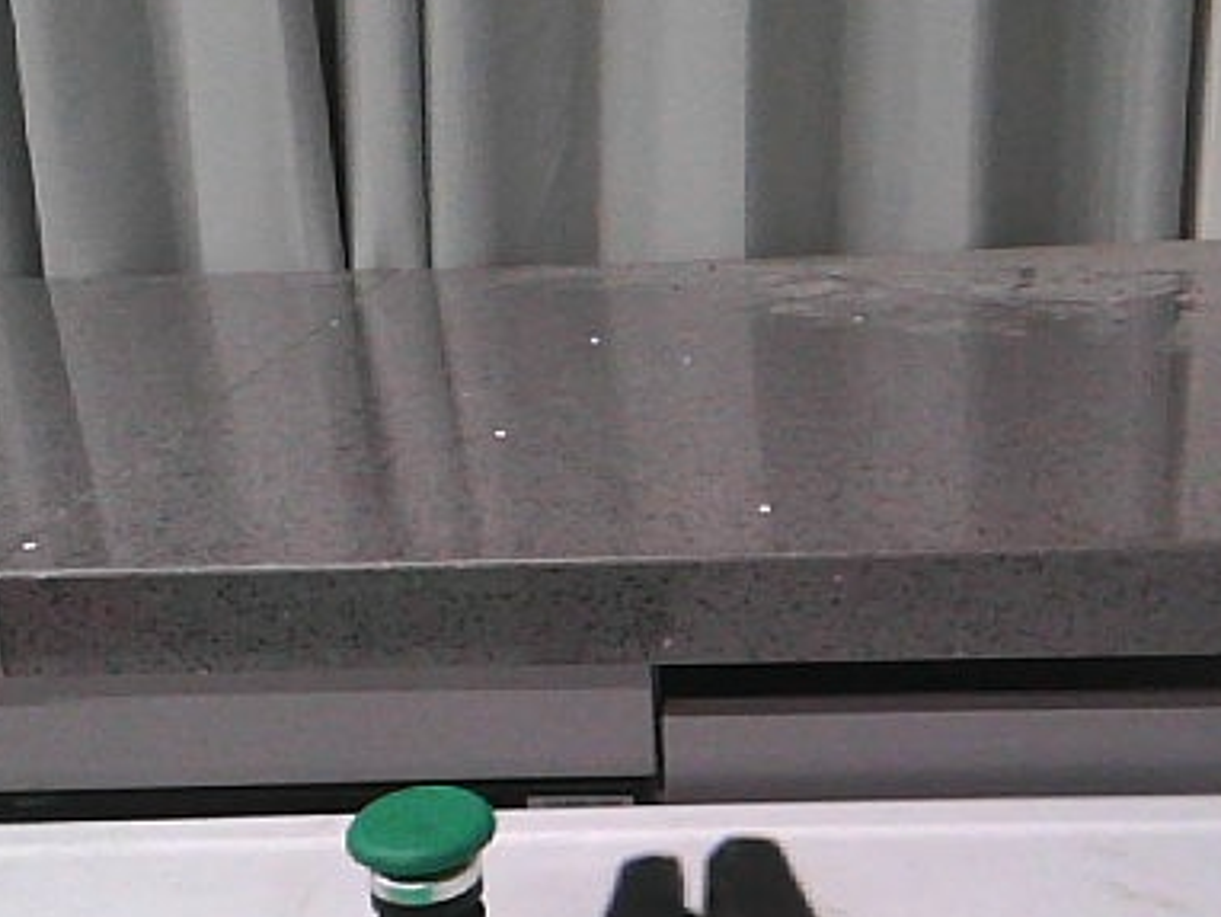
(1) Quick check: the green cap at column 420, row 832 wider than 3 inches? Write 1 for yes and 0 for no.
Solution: 0
